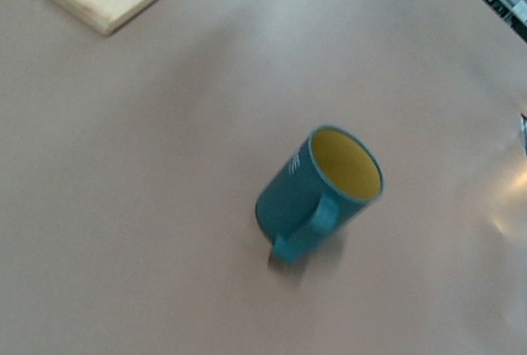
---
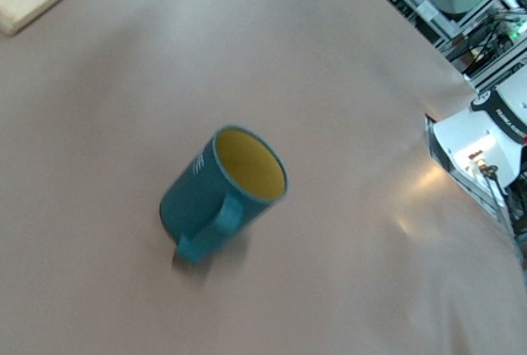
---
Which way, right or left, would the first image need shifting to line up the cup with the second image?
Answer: Left.
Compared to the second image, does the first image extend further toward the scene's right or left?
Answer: Left.
